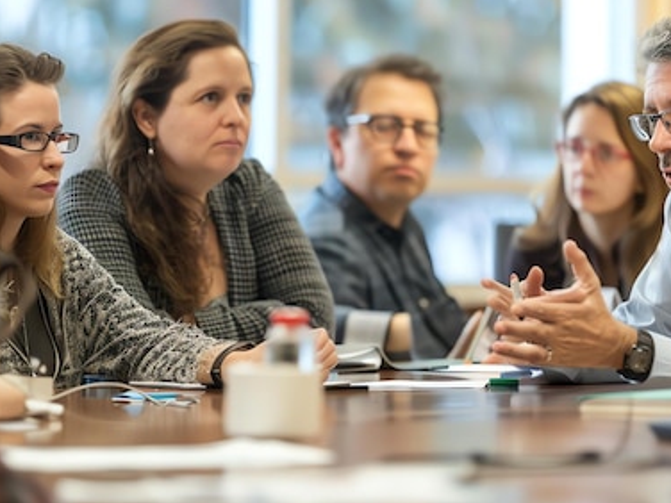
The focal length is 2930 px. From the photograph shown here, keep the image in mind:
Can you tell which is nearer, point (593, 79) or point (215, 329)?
point (215, 329)

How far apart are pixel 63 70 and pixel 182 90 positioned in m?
1.07

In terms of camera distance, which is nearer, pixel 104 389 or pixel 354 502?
pixel 354 502

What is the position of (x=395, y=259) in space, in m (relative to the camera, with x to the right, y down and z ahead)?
(0.19, 0.03, 9.16)

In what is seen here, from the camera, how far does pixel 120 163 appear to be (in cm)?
692

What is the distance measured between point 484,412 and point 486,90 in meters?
7.67

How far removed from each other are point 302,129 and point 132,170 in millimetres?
3971

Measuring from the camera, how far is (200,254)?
6823mm

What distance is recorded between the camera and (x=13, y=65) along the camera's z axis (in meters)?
5.72

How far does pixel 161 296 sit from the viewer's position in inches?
255

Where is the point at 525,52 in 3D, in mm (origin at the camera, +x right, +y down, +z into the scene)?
(777, -813, 11994)

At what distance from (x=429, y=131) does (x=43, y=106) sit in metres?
3.77

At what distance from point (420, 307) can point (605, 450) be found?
19.2 feet

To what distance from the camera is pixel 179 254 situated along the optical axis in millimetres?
6621

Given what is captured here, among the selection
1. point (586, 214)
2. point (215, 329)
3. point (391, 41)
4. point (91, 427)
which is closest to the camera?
point (91, 427)

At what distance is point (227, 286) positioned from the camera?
6.92m

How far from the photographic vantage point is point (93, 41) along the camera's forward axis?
390 inches

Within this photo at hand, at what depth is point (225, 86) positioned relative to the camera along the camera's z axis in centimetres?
710

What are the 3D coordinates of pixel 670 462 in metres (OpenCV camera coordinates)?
(0.34, 0.21, 2.96)

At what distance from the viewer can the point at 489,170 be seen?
11.7 metres

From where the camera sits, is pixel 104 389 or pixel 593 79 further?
pixel 593 79

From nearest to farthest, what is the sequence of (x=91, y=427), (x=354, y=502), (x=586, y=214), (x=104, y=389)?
(x=354, y=502) → (x=91, y=427) → (x=104, y=389) → (x=586, y=214)

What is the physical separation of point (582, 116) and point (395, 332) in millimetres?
1117
